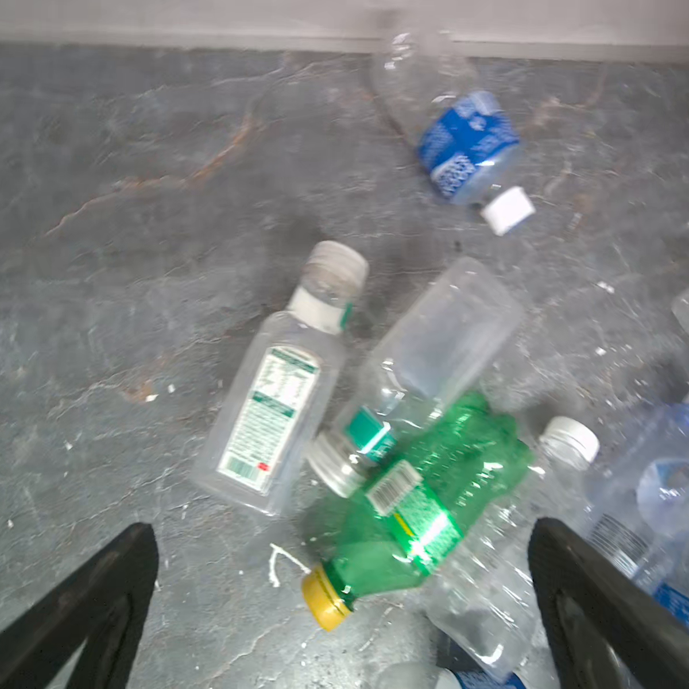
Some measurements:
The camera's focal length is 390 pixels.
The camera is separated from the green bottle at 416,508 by 21.9 cm.
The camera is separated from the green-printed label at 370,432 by 24.2 cm.
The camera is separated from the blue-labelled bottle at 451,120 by 27.3 cm.
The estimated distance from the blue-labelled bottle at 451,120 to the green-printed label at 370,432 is 20.8 cm.
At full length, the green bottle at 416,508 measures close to 15.8 cm.
